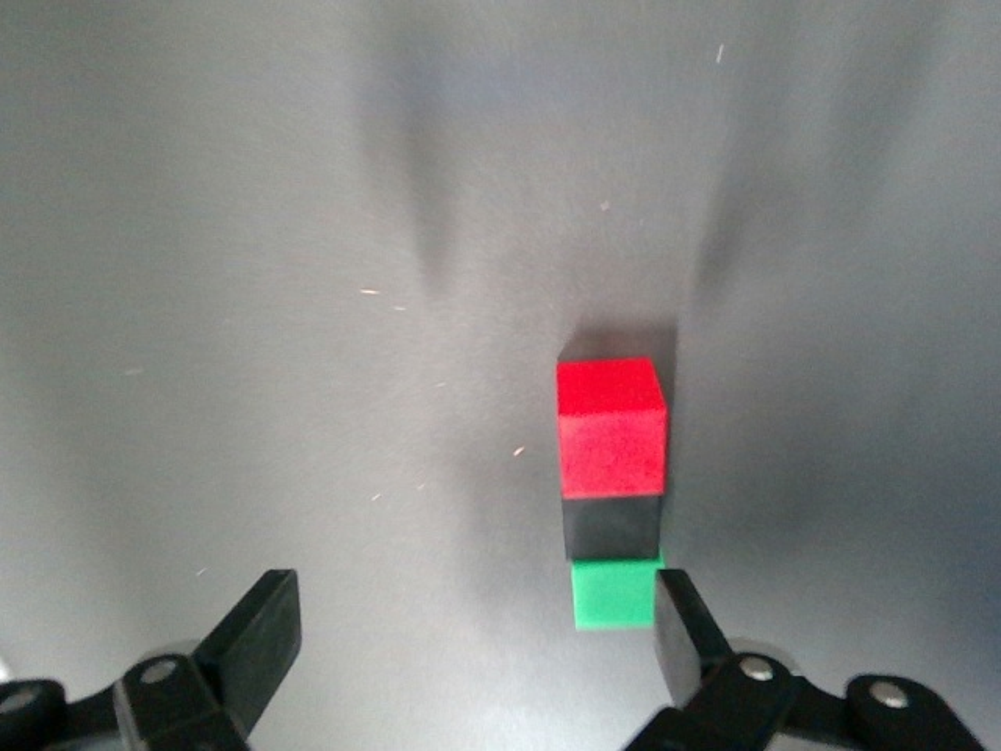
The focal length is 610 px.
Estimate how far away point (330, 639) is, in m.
0.301
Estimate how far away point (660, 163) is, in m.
0.182
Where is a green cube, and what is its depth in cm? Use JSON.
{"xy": [613, 590], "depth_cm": 21.4}
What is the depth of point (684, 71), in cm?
17.0
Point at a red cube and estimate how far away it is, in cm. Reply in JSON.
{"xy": [610, 399], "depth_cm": 18.7}
